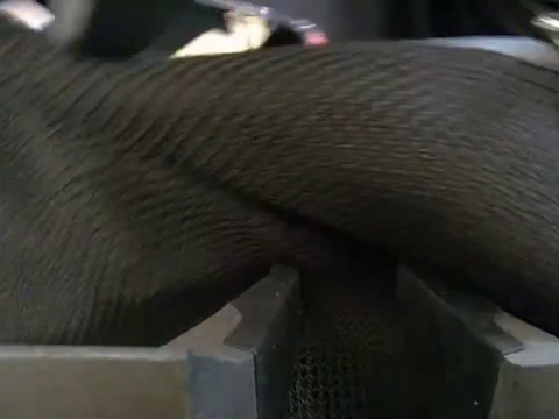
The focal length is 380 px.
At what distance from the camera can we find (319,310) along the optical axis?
0.313 feet

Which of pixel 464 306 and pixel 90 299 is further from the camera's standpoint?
pixel 90 299

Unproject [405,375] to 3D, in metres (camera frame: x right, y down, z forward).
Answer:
(0.032, 0.042, 0.092)

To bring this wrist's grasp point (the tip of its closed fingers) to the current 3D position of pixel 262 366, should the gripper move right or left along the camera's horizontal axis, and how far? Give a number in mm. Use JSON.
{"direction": "left", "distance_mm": 24}

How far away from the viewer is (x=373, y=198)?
77 millimetres

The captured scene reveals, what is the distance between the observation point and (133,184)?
0.093 meters

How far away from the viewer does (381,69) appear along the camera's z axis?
7.1cm

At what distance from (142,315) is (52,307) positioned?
0.022 metres

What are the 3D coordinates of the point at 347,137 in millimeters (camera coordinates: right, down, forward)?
(14, -14, 73)

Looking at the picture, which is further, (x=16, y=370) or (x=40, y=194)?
(x=40, y=194)

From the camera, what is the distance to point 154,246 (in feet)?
0.319

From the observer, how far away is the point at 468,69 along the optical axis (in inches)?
2.72

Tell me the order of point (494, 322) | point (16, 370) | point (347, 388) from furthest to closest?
point (347, 388), point (494, 322), point (16, 370)

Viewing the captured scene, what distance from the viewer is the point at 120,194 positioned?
0.310ft

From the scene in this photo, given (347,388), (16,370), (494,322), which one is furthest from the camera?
(347,388)

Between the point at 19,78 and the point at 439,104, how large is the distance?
91 millimetres

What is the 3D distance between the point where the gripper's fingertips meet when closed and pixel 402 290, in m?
0.016

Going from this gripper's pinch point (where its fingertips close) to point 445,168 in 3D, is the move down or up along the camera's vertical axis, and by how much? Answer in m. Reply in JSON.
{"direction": "up", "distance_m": 0.028}

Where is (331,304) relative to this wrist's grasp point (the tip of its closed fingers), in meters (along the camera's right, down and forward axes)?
(-0.008, 0.004, -0.012)

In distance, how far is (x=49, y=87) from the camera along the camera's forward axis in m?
0.088

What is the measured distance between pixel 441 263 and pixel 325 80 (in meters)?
0.046

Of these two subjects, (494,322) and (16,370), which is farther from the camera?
(494,322)

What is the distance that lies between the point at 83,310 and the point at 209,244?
1.41 inches

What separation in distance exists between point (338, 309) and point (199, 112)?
5.7 cm

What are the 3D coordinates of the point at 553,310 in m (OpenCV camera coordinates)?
(0.055, 0.020, 0.070)

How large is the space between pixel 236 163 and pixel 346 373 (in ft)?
0.192

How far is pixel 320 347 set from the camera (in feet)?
0.312
